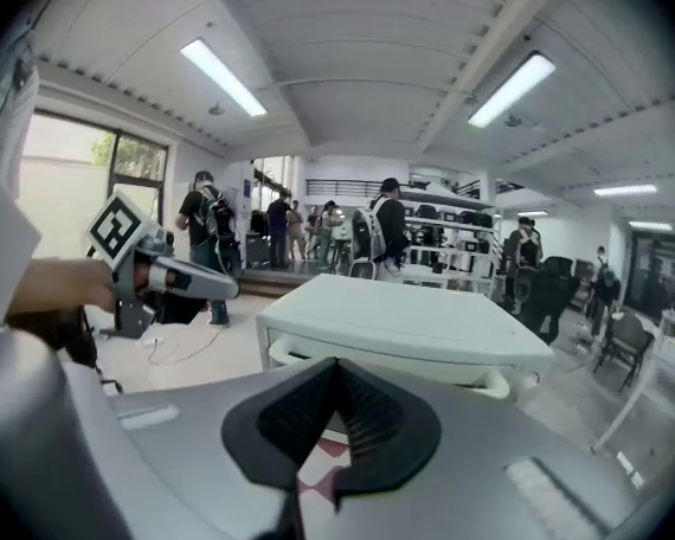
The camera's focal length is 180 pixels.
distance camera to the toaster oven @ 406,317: 0.24 m.
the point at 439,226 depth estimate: 2.58 m.
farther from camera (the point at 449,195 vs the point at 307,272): The point at 307,272.
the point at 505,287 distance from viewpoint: 2.49 m.
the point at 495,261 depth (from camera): 2.43 m.
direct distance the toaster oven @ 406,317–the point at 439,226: 2.90 m.
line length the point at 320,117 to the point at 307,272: 2.76 m.
